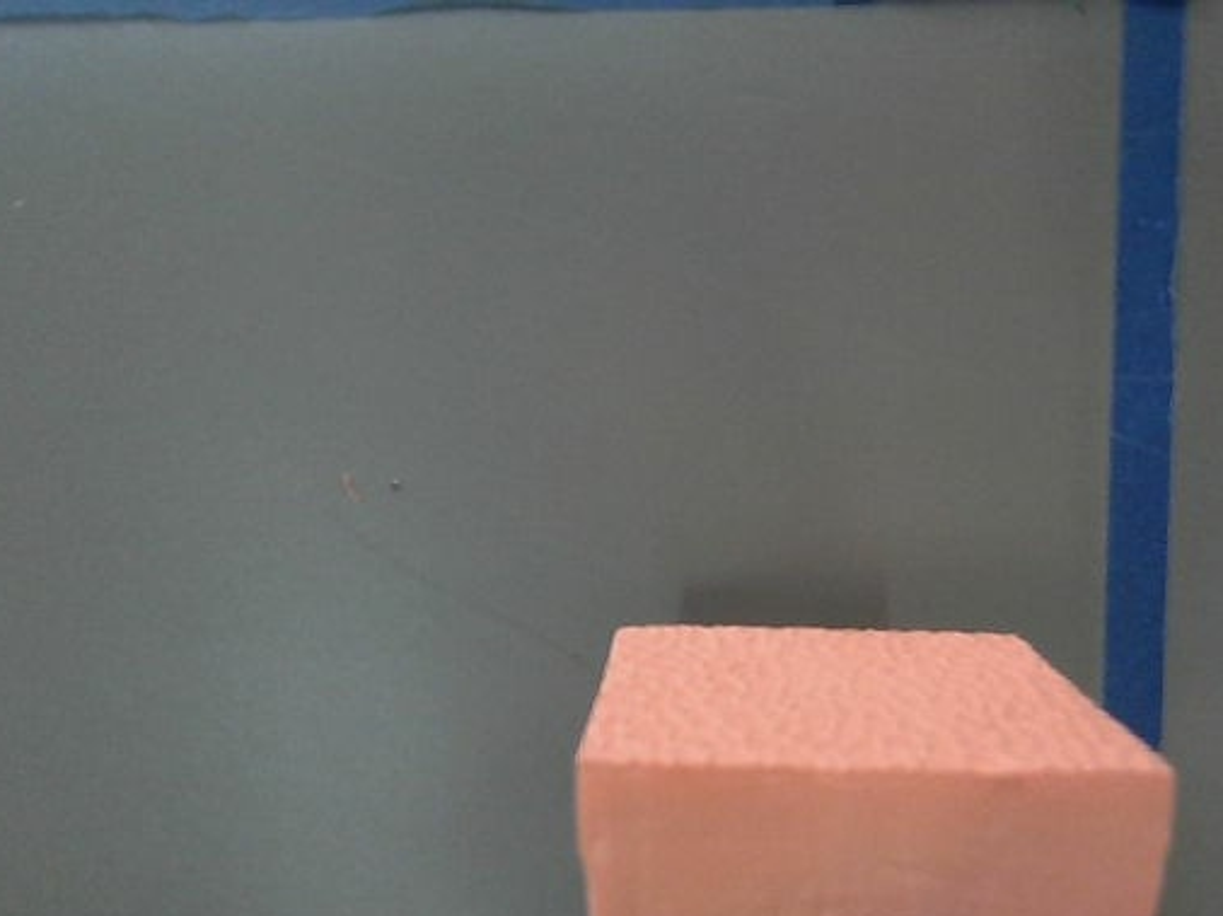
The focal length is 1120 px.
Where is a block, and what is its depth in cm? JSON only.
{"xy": [873, 851], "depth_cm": 11.5}
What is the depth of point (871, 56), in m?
0.18
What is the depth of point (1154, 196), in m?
0.18
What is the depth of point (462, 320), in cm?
18.4
